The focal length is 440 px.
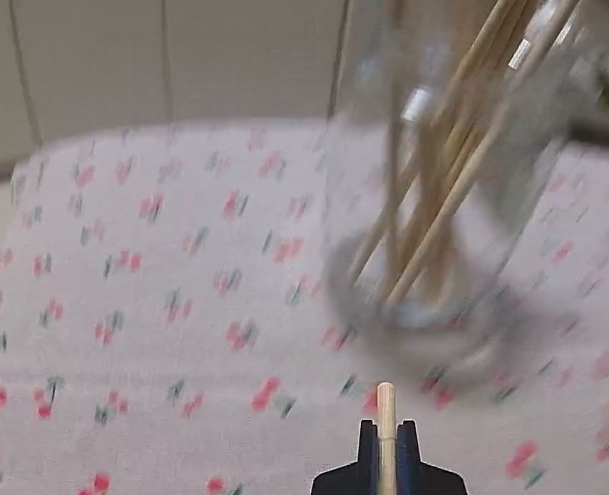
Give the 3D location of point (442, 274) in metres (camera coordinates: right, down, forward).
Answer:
(0.054, 0.010, 0.167)

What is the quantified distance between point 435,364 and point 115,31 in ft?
3.144

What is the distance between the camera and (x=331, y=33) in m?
0.860

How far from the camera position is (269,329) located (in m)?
0.181

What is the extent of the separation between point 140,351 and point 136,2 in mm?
879

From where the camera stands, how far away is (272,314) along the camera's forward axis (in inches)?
7.37

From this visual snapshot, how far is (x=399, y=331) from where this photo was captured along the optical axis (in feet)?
0.601

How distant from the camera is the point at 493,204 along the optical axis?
145mm

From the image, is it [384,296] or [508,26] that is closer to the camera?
[508,26]

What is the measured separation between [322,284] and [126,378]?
96mm

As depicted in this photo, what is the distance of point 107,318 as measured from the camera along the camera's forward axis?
0.180 metres

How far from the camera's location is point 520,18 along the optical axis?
5.34 inches

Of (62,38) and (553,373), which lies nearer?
(553,373)

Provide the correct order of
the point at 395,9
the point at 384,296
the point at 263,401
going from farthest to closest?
1. the point at 384,296
2. the point at 263,401
3. the point at 395,9

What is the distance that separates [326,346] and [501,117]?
0.110 meters

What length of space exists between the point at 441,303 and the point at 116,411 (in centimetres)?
14.0

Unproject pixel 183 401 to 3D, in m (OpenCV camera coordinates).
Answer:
(-0.047, 0.055, 0.154)

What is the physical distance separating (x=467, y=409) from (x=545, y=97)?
120 millimetres

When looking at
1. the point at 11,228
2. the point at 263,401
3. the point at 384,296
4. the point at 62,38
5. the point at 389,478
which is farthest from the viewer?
the point at 62,38

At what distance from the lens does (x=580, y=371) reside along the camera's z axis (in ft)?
0.550

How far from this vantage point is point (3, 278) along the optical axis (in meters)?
0.193

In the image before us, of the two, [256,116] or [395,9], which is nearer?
[395,9]

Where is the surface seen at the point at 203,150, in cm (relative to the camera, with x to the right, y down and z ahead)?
(-6.6, -6.4, 27.8)
